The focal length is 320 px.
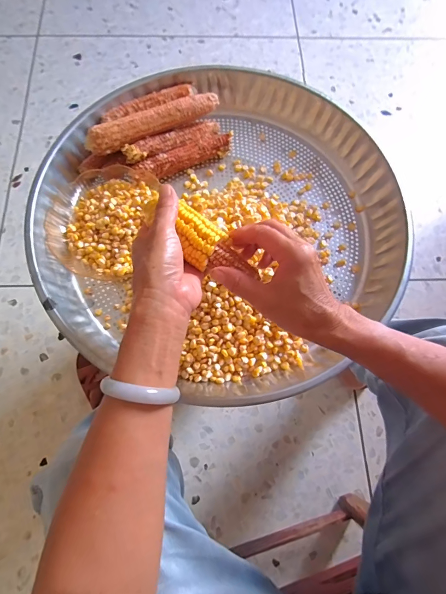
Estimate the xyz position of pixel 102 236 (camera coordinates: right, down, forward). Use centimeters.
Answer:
(-16.8, -8.5, 43.7)

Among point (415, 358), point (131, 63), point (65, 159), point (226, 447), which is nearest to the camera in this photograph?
point (415, 358)

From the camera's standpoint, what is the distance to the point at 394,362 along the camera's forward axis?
0.278 meters

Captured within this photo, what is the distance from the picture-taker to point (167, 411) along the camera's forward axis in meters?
0.254

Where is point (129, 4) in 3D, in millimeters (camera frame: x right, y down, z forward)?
(-342, -1067, 1152)

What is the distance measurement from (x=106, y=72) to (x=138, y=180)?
0.844 metres

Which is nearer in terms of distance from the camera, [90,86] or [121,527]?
[121,527]

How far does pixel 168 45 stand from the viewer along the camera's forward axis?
108.9cm

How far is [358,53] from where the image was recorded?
44.44 inches

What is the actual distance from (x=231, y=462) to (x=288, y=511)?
15.4cm

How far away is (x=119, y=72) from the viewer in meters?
1.042

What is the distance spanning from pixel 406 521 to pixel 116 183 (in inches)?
22.16

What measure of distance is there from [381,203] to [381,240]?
0.186 ft

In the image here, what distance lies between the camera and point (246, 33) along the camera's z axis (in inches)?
44.40

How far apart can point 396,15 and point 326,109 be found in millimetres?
1196

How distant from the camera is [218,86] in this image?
52.3 centimetres

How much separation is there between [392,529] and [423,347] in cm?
23.6

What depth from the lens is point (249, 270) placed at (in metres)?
0.320

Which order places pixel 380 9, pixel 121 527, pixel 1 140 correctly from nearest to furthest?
pixel 121 527
pixel 1 140
pixel 380 9

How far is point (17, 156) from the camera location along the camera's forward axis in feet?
3.005

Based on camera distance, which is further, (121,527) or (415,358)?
(415,358)

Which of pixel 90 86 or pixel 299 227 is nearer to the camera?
pixel 299 227

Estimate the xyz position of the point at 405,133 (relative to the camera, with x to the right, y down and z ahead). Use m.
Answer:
(0.601, -0.541, 1.065)
